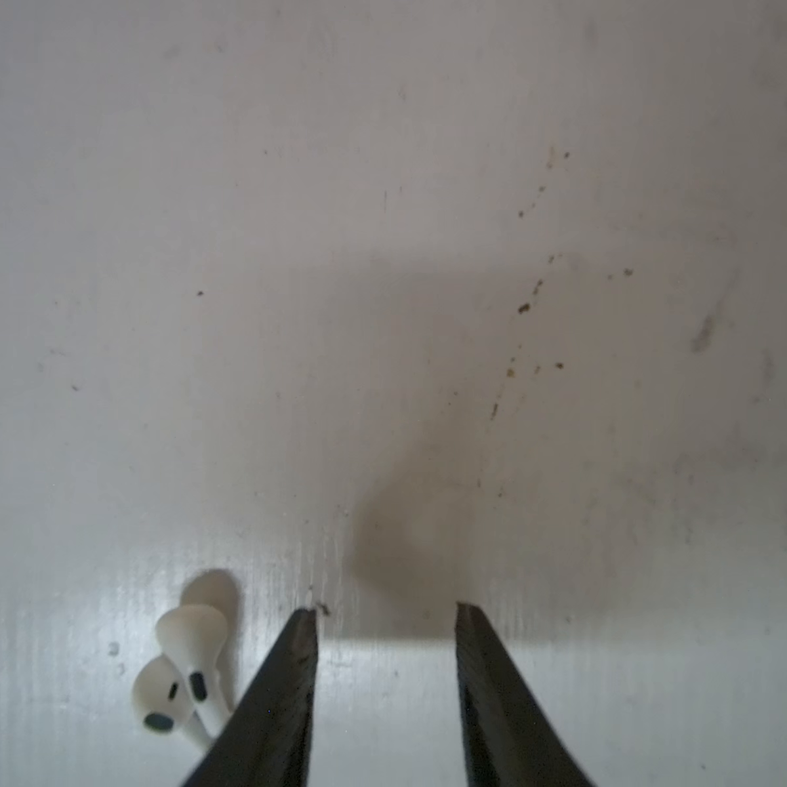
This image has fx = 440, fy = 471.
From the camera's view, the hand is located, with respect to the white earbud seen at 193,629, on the right.
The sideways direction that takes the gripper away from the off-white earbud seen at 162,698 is right.
